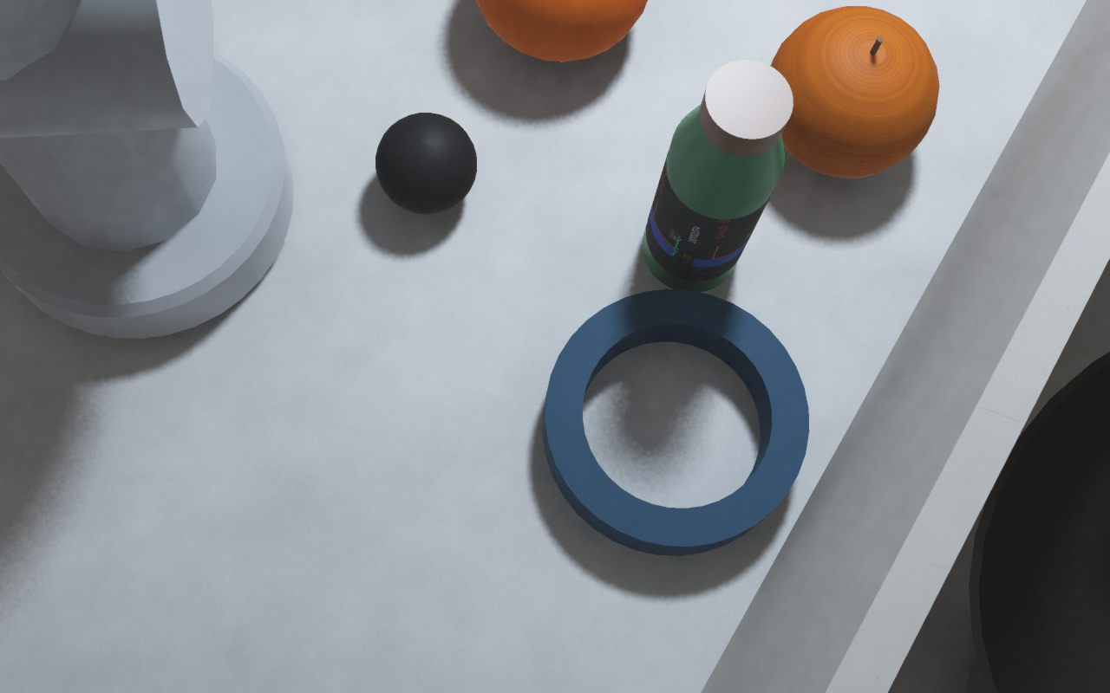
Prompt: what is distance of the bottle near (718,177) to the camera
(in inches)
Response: ~18.2 inches

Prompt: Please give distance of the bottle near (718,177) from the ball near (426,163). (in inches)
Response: ~5.1 inches

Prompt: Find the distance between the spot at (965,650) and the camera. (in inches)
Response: ~20.4 inches

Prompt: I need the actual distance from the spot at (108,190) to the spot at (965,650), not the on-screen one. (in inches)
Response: ~14.6 inches

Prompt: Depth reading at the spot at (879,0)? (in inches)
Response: ~24.1 inches

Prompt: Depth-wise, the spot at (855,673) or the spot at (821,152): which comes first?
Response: the spot at (855,673)

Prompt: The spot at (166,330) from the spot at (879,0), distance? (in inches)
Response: ~14.0 inches

